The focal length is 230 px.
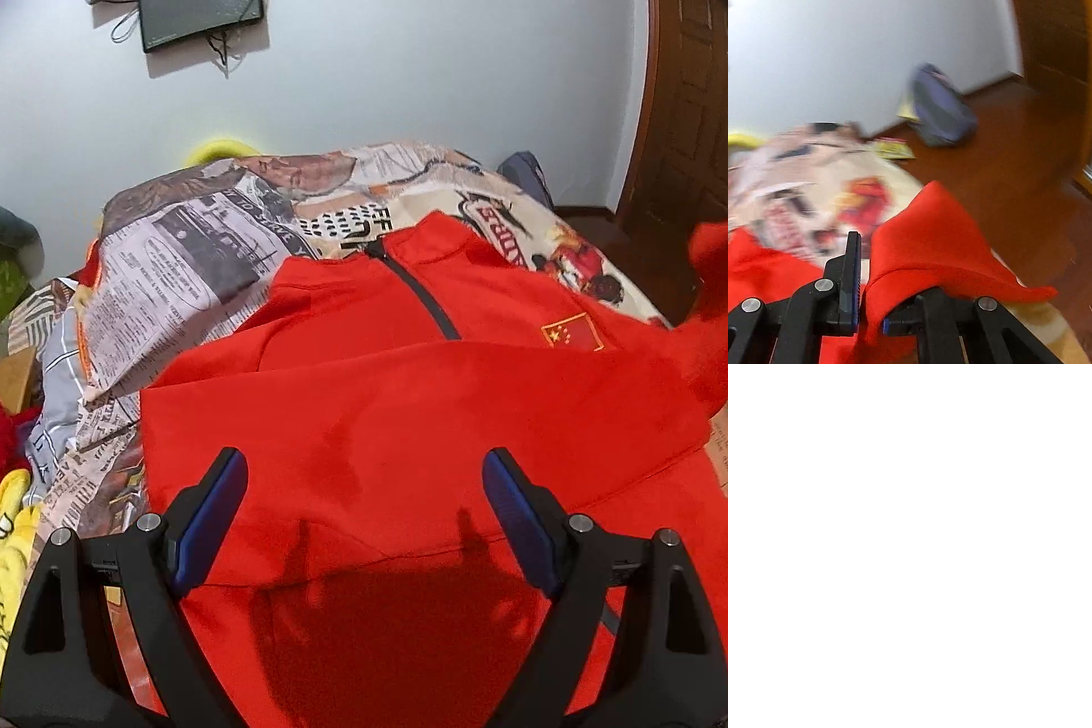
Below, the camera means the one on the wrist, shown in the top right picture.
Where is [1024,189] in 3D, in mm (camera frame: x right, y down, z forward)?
(518, 33, 951)

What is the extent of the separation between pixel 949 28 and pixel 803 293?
5.295 ft

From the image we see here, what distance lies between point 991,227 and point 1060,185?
1.353 feet

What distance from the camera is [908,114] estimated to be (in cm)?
129.1

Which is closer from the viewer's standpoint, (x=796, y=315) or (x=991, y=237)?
(x=796, y=315)

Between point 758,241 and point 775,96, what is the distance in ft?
3.280

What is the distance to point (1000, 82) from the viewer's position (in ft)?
5.494

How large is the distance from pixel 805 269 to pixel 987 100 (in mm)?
1572

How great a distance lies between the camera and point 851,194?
44.1 centimetres

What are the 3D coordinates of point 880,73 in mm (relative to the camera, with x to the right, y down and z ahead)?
(-151, -640, 1261)

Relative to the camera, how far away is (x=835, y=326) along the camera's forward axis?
6.1cm

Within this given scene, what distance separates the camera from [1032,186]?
948 mm

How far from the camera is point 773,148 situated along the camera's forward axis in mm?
557

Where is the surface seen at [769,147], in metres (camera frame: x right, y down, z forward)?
(-0.391, -0.098, 0.561)

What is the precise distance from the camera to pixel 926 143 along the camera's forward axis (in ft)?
4.293

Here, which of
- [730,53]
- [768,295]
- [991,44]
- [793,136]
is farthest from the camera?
[991,44]

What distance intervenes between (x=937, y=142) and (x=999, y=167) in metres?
0.365

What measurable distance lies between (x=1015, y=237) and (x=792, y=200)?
0.768 metres

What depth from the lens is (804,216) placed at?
16.28 inches

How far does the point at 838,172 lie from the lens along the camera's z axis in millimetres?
480

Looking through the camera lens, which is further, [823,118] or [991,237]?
[823,118]

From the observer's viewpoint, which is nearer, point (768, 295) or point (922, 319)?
point (922, 319)

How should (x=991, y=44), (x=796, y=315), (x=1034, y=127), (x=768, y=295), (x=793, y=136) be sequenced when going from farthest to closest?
(x=991, y=44), (x=1034, y=127), (x=793, y=136), (x=768, y=295), (x=796, y=315)
